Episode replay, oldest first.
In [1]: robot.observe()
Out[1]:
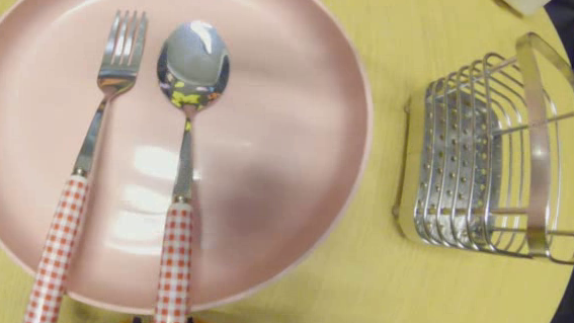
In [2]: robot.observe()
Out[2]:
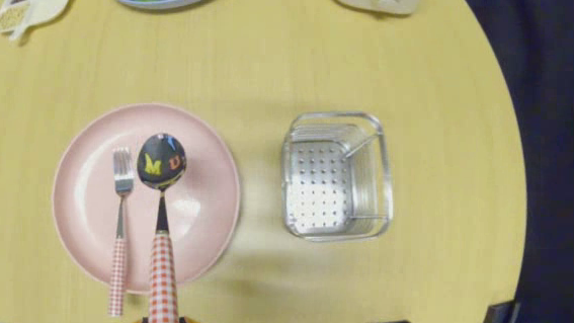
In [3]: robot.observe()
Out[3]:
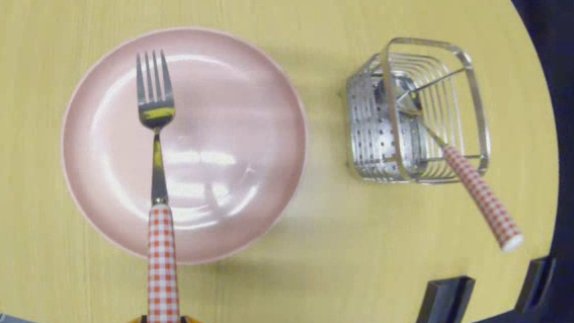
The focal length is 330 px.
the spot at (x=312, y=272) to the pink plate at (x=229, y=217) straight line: 92 mm
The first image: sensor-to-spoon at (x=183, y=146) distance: 145 mm
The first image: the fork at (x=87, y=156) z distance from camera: 124 mm
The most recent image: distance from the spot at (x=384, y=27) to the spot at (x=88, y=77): 293 mm
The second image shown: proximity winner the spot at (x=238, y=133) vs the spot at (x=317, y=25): the spot at (x=238, y=133)
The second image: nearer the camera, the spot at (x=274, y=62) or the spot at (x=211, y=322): the spot at (x=211, y=322)
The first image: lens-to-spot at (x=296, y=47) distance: 173 mm
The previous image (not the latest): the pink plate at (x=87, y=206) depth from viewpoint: 294 mm
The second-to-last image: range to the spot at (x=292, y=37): 381 mm
